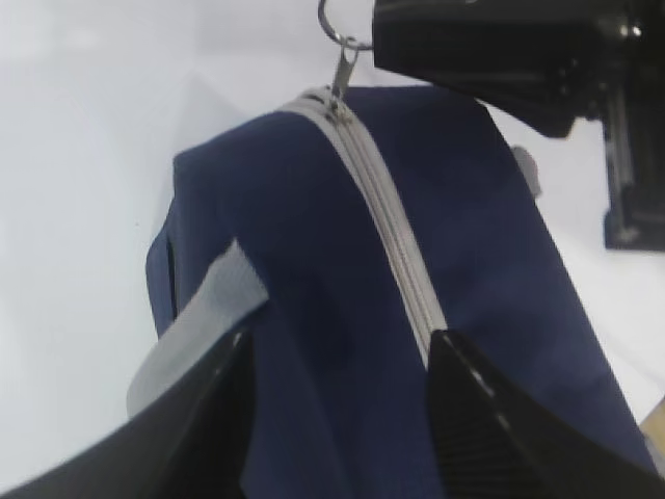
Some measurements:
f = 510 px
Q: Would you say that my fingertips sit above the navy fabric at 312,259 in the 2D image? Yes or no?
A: no
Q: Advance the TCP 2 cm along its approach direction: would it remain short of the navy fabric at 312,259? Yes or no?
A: yes
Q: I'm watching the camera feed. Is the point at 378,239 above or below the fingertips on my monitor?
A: above
